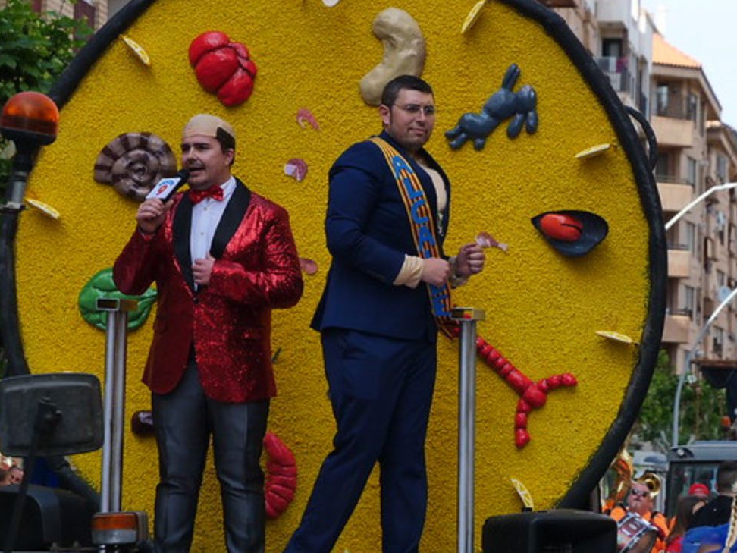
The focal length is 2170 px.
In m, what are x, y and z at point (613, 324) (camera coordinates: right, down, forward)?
(0.78, 0.15, 6.92)

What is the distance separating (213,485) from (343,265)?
0.97 meters

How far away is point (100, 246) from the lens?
7149 mm

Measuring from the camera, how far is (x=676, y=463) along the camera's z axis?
27971 millimetres

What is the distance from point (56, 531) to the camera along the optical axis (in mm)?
6399

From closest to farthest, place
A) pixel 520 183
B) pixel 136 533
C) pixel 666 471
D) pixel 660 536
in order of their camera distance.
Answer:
pixel 136 533, pixel 520 183, pixel 660 536, pixel 666 471

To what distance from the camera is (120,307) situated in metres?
6.47

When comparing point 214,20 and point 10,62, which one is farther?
point 10,62

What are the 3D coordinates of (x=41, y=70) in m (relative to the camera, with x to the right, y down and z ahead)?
(-2.59, -1.63, 17.24)

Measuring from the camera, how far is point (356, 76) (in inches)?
279

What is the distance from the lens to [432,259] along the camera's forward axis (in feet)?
20.9

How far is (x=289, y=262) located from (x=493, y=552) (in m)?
1.08

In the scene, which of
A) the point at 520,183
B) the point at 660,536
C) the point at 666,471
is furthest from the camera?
the point at 666,471

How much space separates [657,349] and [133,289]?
168cm

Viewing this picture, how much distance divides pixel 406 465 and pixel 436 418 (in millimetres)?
472

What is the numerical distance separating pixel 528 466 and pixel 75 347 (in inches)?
60.4

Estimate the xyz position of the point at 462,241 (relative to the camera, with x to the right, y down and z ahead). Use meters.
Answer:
(0.30, -0.11, 7.01)

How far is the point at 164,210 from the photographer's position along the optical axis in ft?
21.5

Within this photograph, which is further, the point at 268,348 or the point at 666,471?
the point at 666,471

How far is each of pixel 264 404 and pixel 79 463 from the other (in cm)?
76

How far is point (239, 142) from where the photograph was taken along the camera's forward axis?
7.14m

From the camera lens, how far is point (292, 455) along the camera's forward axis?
6.97 metres

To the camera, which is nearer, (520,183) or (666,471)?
(520,183)
